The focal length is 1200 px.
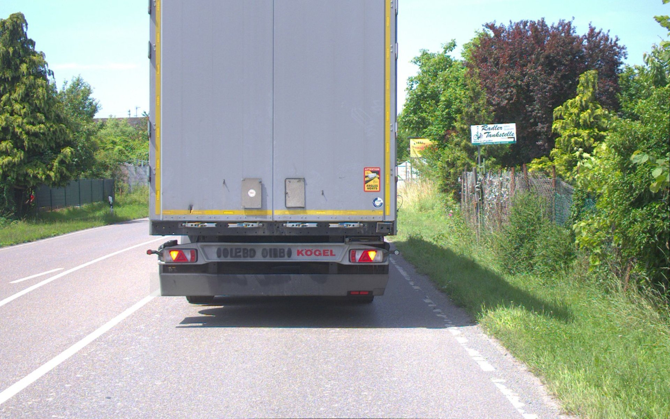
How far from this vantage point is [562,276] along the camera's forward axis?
56.6ft

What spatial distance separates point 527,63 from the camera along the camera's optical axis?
43.2 meters

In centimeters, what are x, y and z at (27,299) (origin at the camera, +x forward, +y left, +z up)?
(1572, 401, -123)

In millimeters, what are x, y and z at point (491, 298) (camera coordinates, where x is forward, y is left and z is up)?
(14293, -1893, -1100)

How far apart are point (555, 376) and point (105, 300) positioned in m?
7.95

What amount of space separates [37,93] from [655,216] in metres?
34.7

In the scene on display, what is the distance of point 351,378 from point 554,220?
10174mm

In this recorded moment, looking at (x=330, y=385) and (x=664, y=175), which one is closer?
(x=330, y=385)

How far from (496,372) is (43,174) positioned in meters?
34.6

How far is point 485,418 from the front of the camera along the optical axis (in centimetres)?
788

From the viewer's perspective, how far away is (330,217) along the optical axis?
1208 centimetres

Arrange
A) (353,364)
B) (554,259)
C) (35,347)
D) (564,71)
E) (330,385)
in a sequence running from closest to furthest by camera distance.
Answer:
(330,385)
(353,364)
(35,347)
(554,259)
(564,71)

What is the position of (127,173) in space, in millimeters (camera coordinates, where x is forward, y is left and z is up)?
(64275, 11034, 1699)

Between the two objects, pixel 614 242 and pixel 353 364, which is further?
pixel 614 242

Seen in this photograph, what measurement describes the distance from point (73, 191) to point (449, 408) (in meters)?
43.6

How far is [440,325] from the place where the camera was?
1288 centimetres

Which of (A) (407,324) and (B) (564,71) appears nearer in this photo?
(A) (407,324)

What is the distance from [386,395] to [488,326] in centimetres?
409

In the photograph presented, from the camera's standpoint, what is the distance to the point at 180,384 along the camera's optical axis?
920 centimetres

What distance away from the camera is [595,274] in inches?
613

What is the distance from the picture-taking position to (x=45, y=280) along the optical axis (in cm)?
1870

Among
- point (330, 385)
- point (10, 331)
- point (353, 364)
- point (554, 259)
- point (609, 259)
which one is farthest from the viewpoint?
point (554, 259)

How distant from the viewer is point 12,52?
1690 inches
